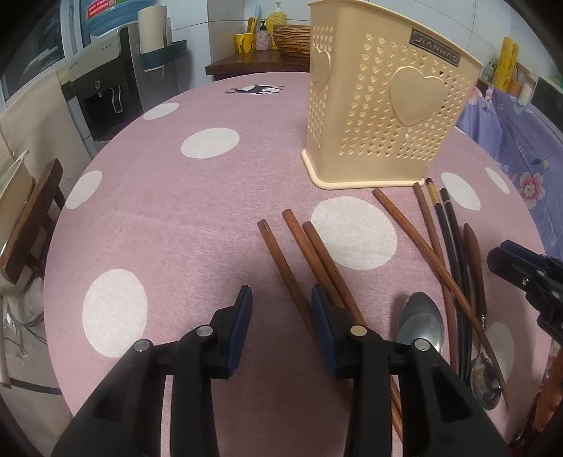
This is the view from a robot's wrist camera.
At what distance from the camera does the pink dotted tablecloth @ column 176, row 211 appear? (in inches) Format: JSON
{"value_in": 6.5}
Which of these two is further from the camera: point column 207, row 242, the metal spoon @ column 419, row 323? Format: JSON
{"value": "point column 207, row 242"}
Distance of the metal spoon @ column 419, row 323 relative to the cream perforated utensil holder @ column 387, row 105? (in inches) Format: JSON
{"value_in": 5.7}
i need the depth for the cream perforated utensil holder @ column 387, row 105
(in inches) Format: JSON
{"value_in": 4.6}
What's the z-distance of point column 288, row 369 from the camera? (in inches) Format: JSON
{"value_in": 4.1}
What's the depth to point column 191, row 134? (in inches) Format: JSON
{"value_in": 9.4}
